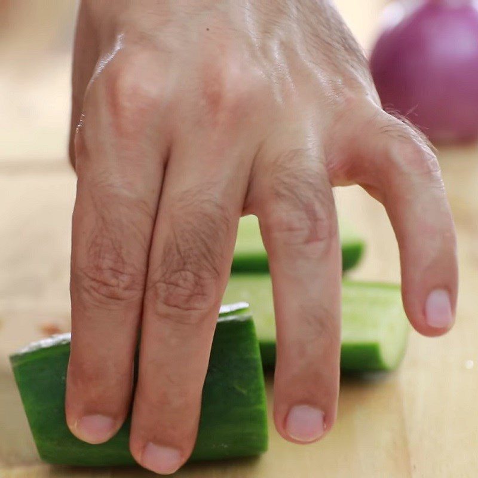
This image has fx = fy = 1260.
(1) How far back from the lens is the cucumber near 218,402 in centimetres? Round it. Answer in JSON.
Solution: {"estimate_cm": 35}
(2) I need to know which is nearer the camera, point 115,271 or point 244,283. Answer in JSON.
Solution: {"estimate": "point 115,271"}
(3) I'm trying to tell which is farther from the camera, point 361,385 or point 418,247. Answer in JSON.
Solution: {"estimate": "point 361,385"}
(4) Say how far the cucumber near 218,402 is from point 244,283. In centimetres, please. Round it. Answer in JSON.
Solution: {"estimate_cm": 10}
